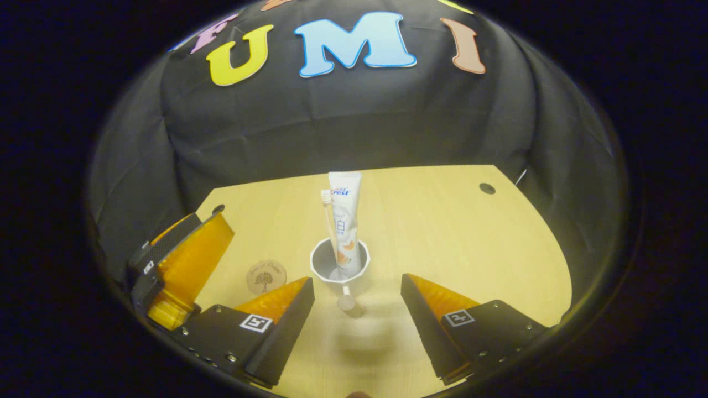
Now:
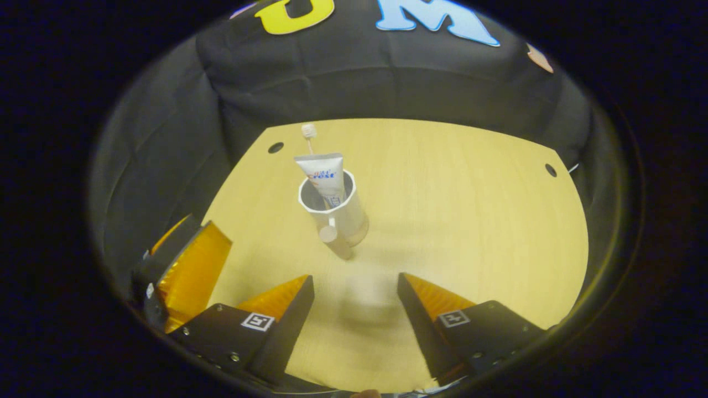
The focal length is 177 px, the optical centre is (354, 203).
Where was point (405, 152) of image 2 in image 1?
[321, 206]
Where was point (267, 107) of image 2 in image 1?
[214, 167]
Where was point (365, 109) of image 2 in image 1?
[294, 166]
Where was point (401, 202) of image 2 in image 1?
hidden
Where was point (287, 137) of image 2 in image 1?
[228, 200]
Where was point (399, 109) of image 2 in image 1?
[324, 162]
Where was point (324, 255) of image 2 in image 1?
hidden
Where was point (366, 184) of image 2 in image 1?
[284, 241]
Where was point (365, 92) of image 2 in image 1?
[292, 150]
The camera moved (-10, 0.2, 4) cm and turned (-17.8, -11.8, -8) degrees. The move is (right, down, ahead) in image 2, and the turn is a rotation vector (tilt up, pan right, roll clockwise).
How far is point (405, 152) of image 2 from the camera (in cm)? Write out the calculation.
In image 1: (321, 206)
Lens distortion: too large to triangulate
Estimated depth ≈ 38.0 cm
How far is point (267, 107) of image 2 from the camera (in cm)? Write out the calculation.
In image 1: (214, 167)
Lens distortion: too large to triangulate
Estimated depth ≈ 58.2 cm
